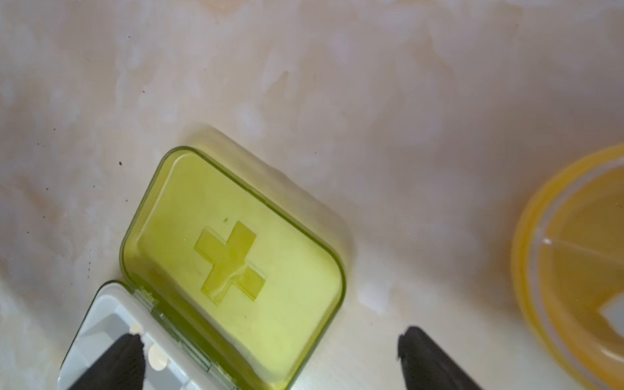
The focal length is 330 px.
Question: Estimate depth: pixel (471, 363). In mm, please. Just the number.
Answer: 134

Question: Pixel (210, 387) is how far from the camera? In mm, please. Just the number.
Answer: 155

Question: Range to pixel (235, 323)? In mm, please. Just the number.
Answer: 153

Question: Which one is more in the foreground, pixel (128, 102) or pixel (340, 257)?
Answer: pixel (340, 257)

